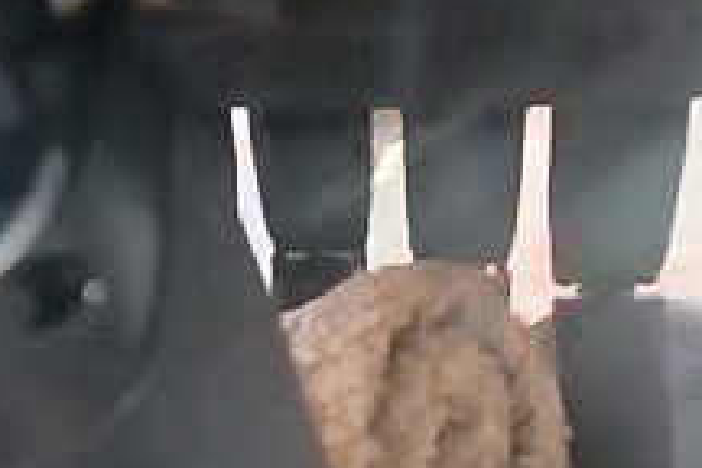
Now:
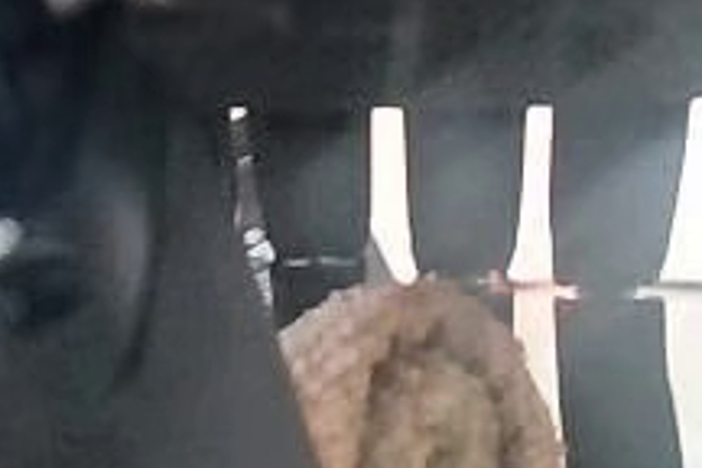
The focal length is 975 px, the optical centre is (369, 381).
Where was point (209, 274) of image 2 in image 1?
on the gripper
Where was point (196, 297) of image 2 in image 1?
on the gripper
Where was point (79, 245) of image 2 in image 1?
on the gripper
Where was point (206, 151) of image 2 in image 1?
on the gripper
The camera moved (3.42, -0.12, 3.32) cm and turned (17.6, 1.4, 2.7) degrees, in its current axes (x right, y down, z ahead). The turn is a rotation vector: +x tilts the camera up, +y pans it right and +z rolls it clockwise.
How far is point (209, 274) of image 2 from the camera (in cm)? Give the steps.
In image 1: it moves with the camera, so can't triangulate
Estimated depth ≈ 6.2 cm
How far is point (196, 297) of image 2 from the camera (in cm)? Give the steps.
In image 1: it moves with the camera, so can't triangulate
Estimated depth ≈ 6.1 cm
